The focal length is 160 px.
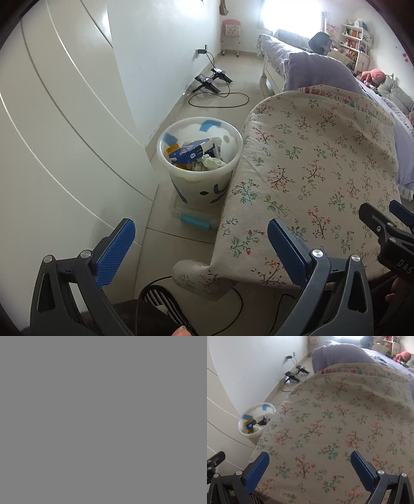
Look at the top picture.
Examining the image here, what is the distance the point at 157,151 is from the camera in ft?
1.037

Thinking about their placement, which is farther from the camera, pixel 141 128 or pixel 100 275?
pixel 141 128

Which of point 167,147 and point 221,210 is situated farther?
point 221,210

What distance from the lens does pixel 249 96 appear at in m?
1.112

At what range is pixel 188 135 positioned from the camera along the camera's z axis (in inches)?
16.16

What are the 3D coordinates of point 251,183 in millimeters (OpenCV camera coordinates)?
(79, 16, 249)

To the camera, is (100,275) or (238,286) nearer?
(100,275)

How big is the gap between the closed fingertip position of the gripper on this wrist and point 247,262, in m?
0.110

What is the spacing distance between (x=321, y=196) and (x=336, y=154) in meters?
0.167

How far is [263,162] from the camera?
278 millimetres

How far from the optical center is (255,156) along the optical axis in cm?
28.3

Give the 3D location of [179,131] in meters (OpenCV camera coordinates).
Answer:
(-0.057, -0.107, 0.389)

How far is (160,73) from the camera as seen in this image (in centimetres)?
63.1

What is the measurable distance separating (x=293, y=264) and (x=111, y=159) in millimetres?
360

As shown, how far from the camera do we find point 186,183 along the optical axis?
0.319 metres

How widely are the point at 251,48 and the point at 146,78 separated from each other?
9.165 feet

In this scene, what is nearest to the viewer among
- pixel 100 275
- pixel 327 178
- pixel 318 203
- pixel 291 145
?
pixel 100 275

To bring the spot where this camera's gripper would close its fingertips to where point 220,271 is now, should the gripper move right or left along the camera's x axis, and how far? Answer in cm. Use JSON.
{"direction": "right", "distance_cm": 2.4}

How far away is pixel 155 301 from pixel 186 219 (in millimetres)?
282

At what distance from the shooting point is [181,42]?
2.449ft

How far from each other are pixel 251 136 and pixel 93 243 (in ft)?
1.320

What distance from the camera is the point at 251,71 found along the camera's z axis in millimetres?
1569

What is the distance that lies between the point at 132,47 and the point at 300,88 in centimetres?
56.2

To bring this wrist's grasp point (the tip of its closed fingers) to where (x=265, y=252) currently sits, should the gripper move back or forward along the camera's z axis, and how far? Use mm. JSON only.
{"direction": "forward", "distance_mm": 53}

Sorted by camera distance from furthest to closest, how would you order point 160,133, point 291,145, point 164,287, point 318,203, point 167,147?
1. point 160,133
2. point 164,287
3. point 167,147
4. point 291,145
5. point 318,203

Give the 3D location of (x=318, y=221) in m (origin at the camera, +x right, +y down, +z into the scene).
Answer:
(0.192, 0.079, 0.203)

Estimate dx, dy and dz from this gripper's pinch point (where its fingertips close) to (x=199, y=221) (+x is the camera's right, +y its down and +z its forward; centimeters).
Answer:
(-0.9, 9.0, 27.5)
